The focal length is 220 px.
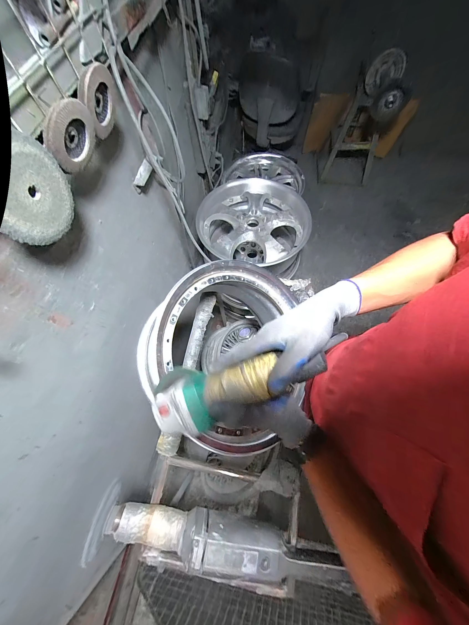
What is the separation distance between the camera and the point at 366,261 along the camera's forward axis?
4.557ft

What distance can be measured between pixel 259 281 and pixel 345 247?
133.2 centimetres

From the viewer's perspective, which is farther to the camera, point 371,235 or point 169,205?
point 371,235

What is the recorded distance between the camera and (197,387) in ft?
0.954

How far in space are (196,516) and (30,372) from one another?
0.439 metres

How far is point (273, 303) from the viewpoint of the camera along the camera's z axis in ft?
2.065

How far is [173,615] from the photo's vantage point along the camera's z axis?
932mm

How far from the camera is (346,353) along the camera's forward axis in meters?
0.356

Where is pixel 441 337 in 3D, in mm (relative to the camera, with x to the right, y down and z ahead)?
(191, 23, 198)

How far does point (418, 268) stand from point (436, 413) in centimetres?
21.8

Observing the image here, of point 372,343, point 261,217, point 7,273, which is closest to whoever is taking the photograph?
point 372,343

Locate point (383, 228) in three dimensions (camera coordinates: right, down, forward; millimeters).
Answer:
(1077, -606, 1555)

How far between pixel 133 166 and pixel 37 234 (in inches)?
15.22

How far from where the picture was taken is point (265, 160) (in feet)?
4.260

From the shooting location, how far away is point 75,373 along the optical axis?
1.633 ft

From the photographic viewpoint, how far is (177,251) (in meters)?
0.924

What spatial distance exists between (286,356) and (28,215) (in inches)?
15.54

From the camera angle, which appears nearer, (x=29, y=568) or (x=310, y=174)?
(x=29, y=568)

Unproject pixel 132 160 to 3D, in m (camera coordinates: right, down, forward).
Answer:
(-0.268, -0.400, 0.565)

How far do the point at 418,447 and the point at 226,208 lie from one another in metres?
0.967

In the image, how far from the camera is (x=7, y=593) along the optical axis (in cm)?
40.3

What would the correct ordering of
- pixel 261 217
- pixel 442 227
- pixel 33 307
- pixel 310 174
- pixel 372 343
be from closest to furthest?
pixel 372 343
pixel 33 307
pixel 261 217
pixel 442 227
pixel 310 174

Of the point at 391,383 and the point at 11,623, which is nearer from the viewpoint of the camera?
the point at 391,383
